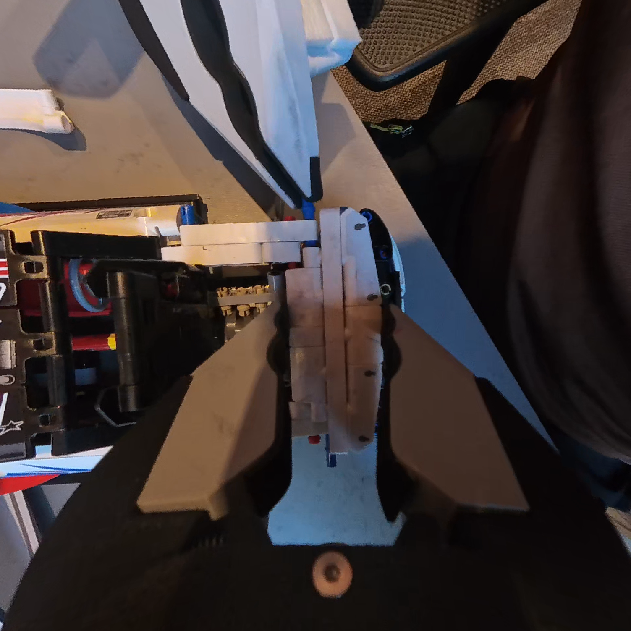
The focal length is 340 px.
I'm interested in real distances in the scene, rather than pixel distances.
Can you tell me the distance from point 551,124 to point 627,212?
68 mm

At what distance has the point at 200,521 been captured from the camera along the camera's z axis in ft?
0.197

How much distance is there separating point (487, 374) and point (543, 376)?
2.83 inches

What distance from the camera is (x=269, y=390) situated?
0.288 ft

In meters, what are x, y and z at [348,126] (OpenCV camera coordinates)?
(0.020, -0.105, 0.198)

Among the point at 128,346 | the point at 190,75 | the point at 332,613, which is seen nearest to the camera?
the point at 332,613

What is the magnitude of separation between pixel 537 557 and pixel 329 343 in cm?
9.7

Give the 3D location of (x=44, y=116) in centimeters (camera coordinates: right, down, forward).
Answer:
(-12.9, -9.4, 17.8)

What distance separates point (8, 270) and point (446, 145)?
29.3 centimetres

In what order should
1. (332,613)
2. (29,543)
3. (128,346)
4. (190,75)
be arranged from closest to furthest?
(332,613)
(128,346)
(190,75)
(29,543)

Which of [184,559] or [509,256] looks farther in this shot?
[509,256]

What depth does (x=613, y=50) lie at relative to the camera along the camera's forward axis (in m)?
0.155

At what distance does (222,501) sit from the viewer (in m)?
0.063

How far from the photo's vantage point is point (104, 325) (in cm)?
13.5

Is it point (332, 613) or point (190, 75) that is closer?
point (332, 613)

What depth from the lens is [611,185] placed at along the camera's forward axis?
0.154m

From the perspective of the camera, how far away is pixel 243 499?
0.064m

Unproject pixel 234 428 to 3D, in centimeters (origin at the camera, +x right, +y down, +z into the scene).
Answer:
(-1.8, 2.6, 7.7)

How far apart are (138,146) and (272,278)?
112 millimetres

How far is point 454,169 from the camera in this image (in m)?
0.279

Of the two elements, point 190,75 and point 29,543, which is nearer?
point 190,75

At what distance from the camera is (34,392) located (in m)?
0.116

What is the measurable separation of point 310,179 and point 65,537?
0.418 feet
